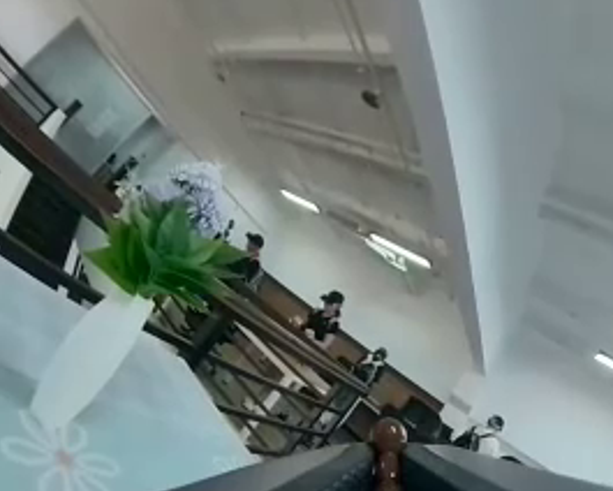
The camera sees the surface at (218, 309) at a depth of 1.23 metres.
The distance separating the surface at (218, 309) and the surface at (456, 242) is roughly 1.79 metres.
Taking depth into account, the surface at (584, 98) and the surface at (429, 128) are 1.71 metres apart.
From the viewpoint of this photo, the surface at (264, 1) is 4.11 metres away.
